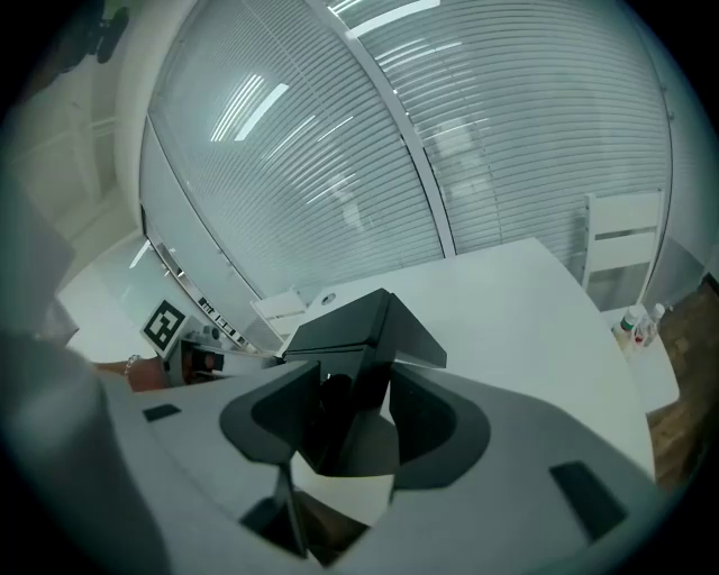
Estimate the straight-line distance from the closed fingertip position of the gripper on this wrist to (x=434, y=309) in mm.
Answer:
315

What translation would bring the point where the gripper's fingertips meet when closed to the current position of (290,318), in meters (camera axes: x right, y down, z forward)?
(-0.322, 0.108, 0.656)

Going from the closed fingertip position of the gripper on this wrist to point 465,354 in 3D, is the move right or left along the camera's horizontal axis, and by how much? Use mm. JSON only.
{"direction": "right", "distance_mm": 191}

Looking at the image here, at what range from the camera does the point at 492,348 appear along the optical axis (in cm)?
23.5

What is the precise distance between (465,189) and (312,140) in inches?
18.31

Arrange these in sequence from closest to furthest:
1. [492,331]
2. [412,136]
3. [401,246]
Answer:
[492,331] → [412,136] → [401,246]

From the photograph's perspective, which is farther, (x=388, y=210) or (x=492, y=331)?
(x=388, y=210)

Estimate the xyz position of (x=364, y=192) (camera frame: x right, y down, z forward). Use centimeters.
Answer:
(1.4, -28.0, 48.0)

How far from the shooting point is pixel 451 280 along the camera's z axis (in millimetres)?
408

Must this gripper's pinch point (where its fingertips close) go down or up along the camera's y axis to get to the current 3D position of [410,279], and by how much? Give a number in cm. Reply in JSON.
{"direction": "up", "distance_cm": 6.9}

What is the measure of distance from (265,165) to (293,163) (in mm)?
127

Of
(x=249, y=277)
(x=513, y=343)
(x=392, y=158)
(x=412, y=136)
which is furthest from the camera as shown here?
(x=249, y=277)

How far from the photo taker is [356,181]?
1.526ft

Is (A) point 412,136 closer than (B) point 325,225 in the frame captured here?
Yes

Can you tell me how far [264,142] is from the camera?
43.8 cm

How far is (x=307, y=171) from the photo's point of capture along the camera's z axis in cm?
48.0

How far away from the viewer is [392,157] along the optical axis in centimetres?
39.7

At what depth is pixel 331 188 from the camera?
498 millimetres

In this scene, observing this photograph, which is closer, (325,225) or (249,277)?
(325,225)

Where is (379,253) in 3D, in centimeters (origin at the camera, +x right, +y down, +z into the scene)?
(6.9, -11.1, 59.5)

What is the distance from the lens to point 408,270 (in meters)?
0.536

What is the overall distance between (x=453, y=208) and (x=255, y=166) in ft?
2.295

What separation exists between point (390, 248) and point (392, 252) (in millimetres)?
15

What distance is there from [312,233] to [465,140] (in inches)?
22.30

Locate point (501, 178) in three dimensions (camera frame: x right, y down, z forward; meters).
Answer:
(0.373, -0.280, 0.324)

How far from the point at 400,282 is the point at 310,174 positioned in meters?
0.451

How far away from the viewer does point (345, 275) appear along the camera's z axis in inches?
27.50
